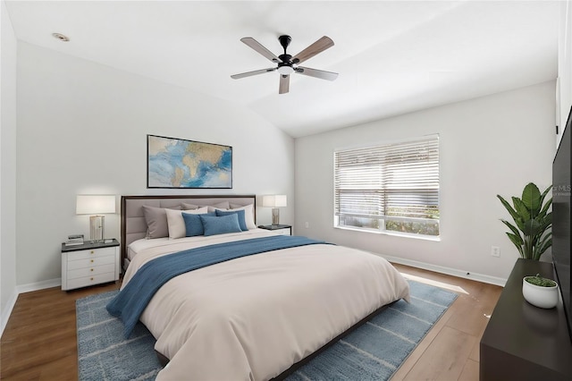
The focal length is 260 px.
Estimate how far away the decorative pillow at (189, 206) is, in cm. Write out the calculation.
Edge pixels: (180, 204), (199, 207)
Actual size ~ 29.1 cm
Apparent size = sqrt((199 - 180)**2 + (207 - 204)**2) = 19 px
Depth = focal length * actual size / apparent size = 260 * 29.1 / 19 = 398.2 cm
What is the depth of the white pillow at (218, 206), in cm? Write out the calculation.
Edge pixels: (208, 207), (229, 205)
Actual size ~ 34.8 cm
Apparent size = sqrt((229 - 208)**2 + (207 - 205)**2) = 21 px
Depth = focal length * actual size / apparent size = 260 * 34.8 / 21 = 430.9 cm
